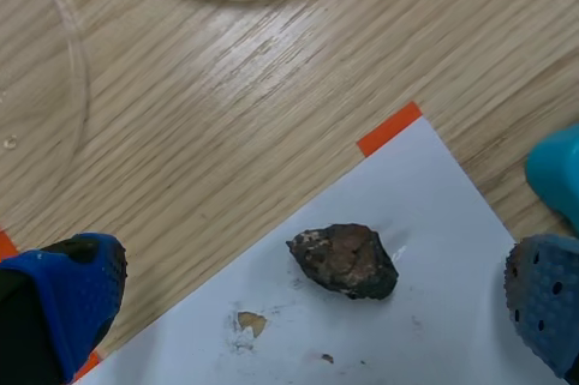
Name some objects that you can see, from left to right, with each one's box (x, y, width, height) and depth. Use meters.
- dark brown rock: [287, 224, 112, 76]; 0.112 m
- orange tape strip: [358, 103, 65, 54]; 0.130 m

